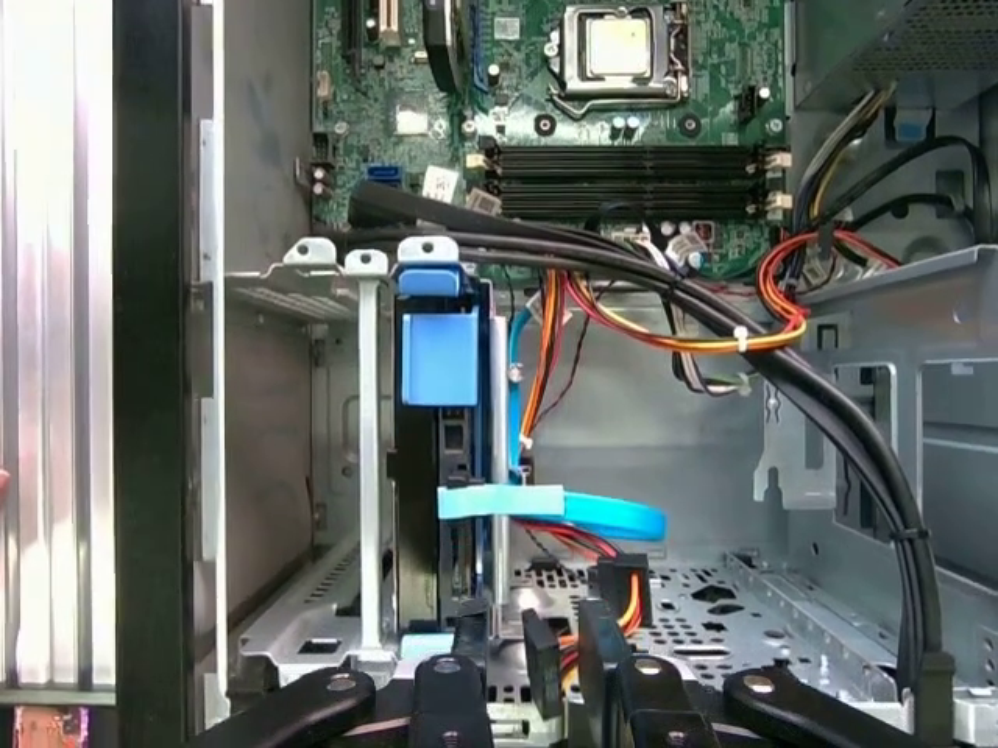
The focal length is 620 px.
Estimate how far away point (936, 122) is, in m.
0.325
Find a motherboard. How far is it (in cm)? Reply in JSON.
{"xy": [618, 117], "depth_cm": 31.3}
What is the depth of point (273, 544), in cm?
25.7
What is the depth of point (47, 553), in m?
0.334
